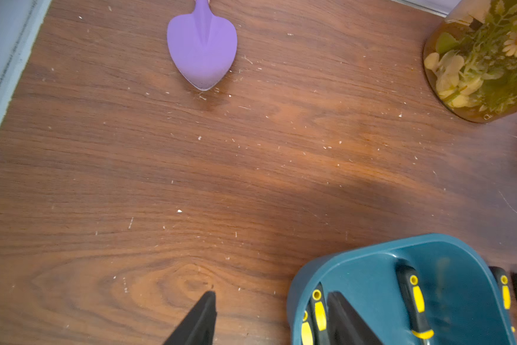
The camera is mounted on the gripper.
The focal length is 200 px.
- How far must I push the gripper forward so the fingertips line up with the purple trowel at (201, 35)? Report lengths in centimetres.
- About 20.2 centimetres.
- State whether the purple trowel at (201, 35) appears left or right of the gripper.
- Left.
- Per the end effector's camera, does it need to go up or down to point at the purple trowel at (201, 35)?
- Up.
